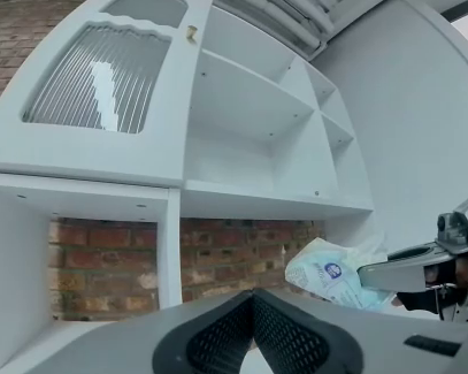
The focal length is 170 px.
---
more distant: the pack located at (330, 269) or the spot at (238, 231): The spot at (238, 231).
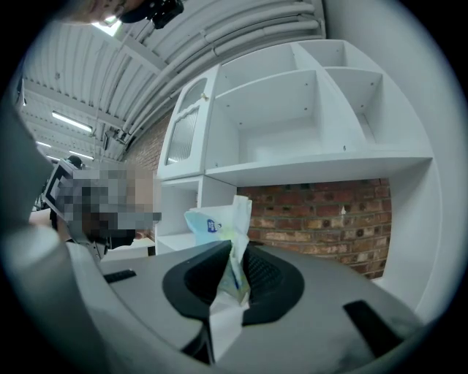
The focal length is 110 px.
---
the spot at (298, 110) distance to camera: 39.3 centimeters.
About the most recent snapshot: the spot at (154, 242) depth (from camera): 88.9 centimeters.
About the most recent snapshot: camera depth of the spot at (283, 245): 45.6 centimeters.
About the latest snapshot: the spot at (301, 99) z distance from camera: 33.0 centimeters.
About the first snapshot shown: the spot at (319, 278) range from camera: 14.8 centimeters.
